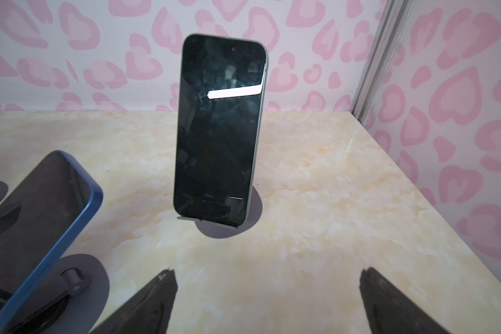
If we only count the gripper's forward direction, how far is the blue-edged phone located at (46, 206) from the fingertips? roughly 1.6 in
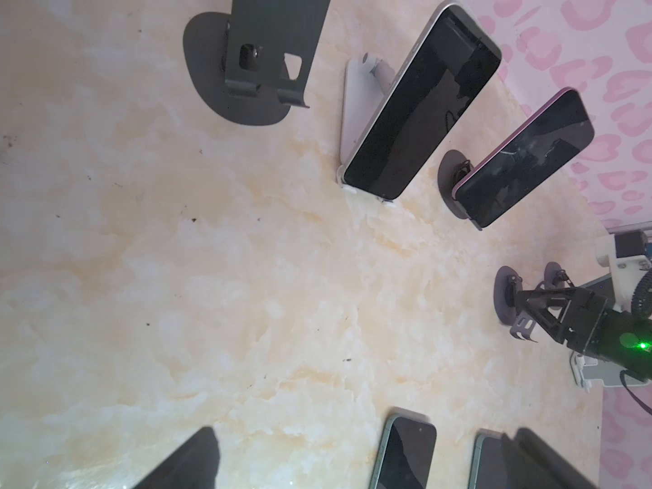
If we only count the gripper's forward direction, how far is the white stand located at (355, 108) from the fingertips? roughly 11.1 in
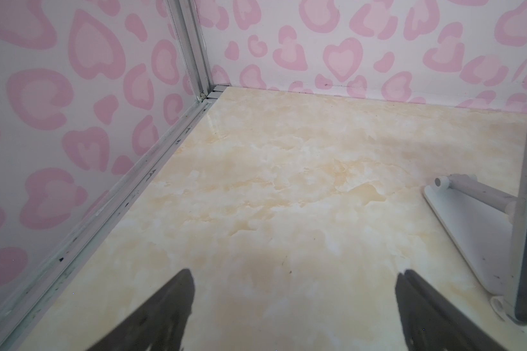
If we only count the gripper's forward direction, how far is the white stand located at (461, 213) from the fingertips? roughly 4.6 in
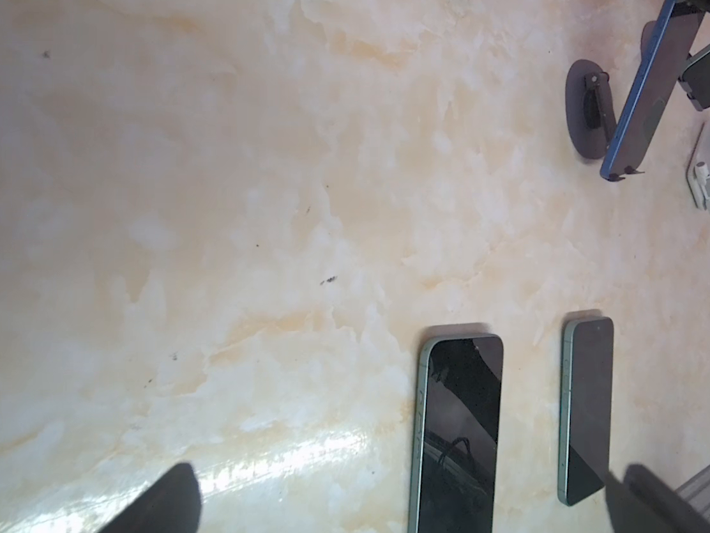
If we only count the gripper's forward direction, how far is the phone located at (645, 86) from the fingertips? roughly 11.4 in
